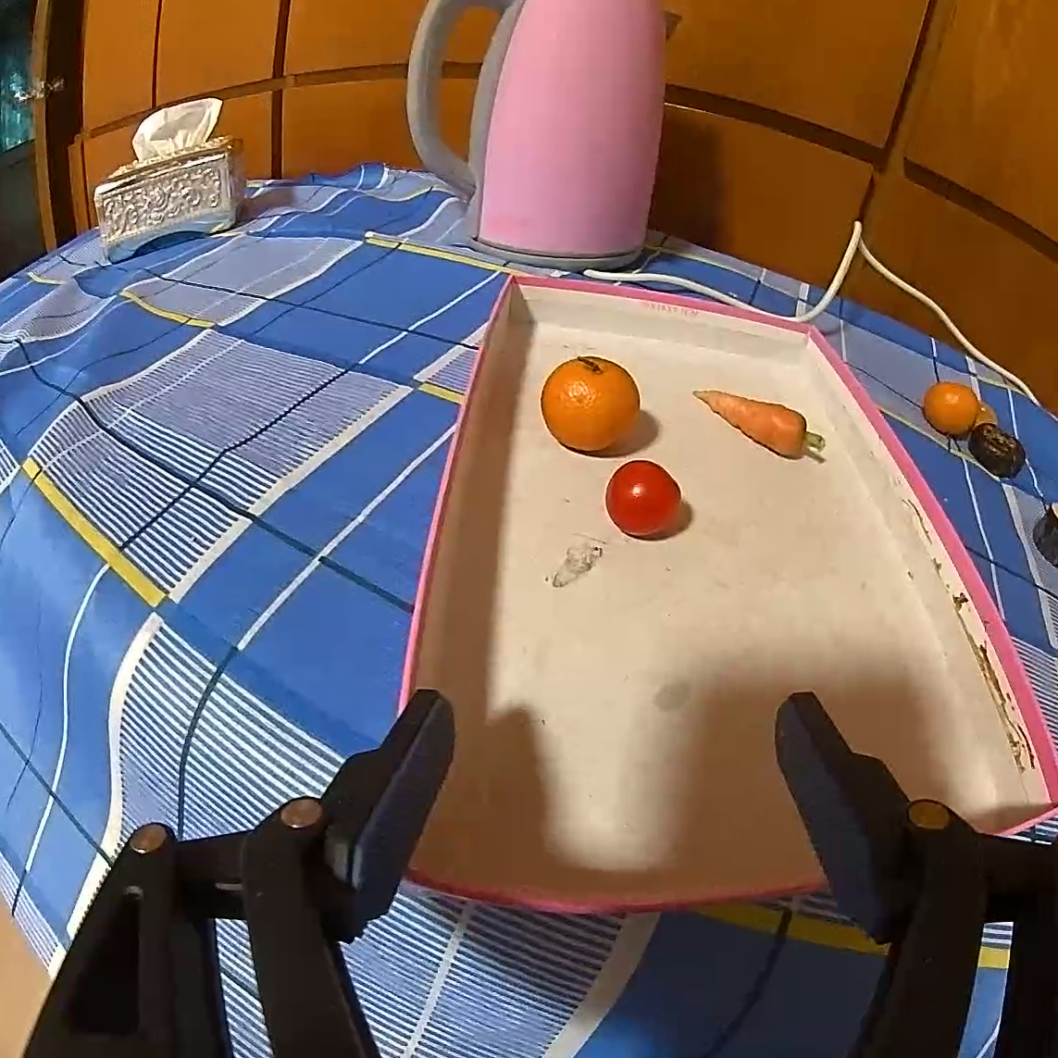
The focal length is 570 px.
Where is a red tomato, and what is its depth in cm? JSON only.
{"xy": [641, 491], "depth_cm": 19.3}
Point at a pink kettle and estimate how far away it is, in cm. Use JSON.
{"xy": [568, 99], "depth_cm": 29.4}
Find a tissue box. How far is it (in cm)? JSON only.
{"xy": [192, 187], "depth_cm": 37.7}
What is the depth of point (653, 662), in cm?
17.0
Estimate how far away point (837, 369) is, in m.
0.29
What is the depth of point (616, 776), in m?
0.14
